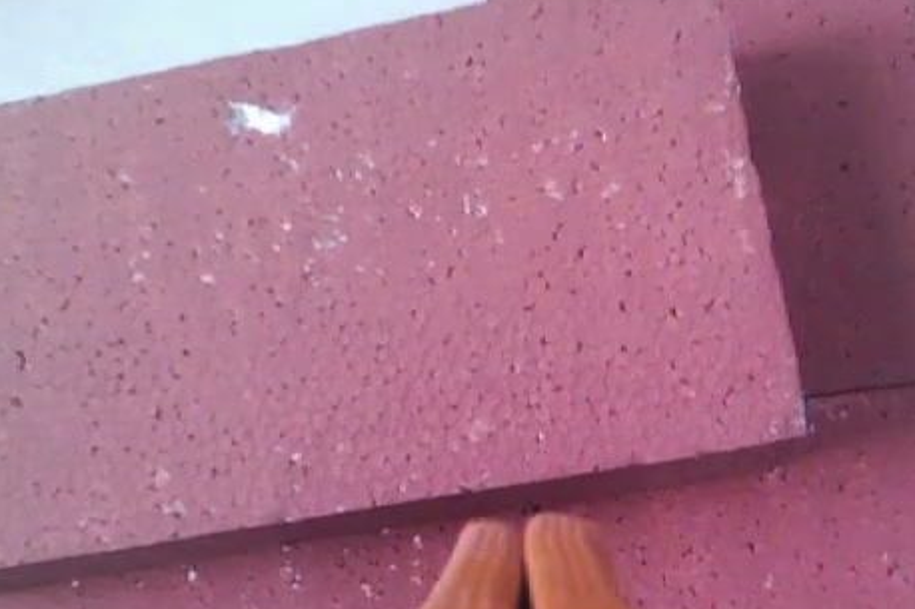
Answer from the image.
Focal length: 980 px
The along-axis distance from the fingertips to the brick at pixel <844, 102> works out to 17.9 cm.
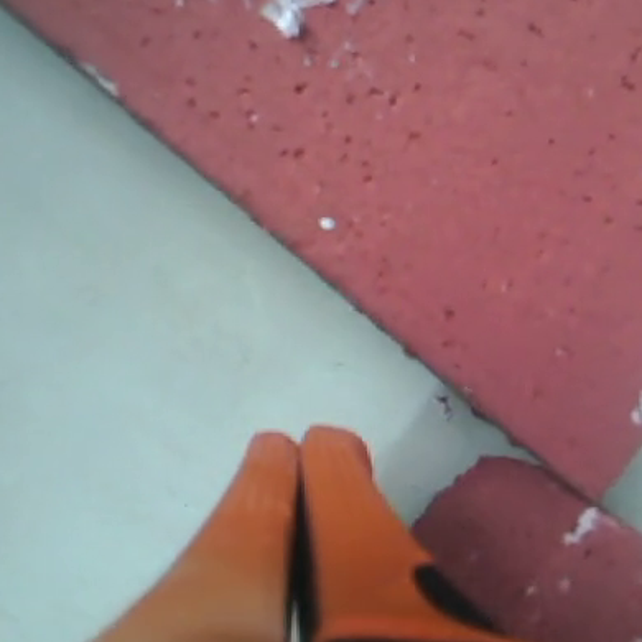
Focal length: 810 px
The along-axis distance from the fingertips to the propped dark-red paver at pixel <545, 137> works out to 3.7 cm.
